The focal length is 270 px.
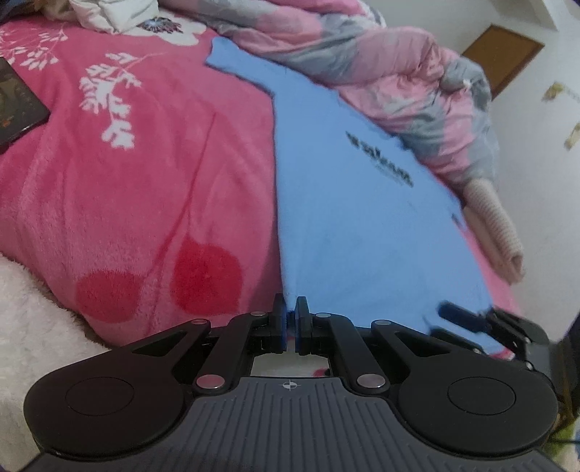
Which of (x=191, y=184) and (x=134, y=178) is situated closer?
(x=134, y=178)

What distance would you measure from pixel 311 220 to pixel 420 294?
0.486 ft

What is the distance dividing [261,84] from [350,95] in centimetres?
32.8

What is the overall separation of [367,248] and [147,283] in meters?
0.192

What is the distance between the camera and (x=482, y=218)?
26.07 inches

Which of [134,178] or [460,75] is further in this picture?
[460,75]

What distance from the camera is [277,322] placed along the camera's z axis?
105 mm

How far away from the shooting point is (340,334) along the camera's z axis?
8.8 centimetres

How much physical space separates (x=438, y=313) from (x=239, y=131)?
28.3 centimetres

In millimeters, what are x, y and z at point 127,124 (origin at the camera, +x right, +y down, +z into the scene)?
(-126, -88, 168)

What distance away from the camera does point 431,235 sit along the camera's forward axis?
0.389 meters

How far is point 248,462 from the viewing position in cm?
3.7

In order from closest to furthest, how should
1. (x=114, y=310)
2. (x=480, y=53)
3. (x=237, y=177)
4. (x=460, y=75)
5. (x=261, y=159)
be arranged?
(x=114, y=310) < (x=237, y=177) < (x=261, y=159) < (x=460, y=75) < (x=480, y=53)

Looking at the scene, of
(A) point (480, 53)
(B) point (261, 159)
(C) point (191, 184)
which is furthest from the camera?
(A) point (480, 53)

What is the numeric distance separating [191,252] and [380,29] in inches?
27.25

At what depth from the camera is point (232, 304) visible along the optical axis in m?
0.159

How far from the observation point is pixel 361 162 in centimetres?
39.2

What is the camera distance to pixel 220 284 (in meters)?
0.159

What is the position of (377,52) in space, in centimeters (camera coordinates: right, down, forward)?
(21.1, -45.4, 52.5)

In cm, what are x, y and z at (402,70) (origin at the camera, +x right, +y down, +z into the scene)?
(31.3, -47.3, 60.9)

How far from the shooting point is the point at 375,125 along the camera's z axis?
611mm

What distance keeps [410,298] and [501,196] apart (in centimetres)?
170.4

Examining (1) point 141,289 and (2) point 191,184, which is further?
(2) point 191,184
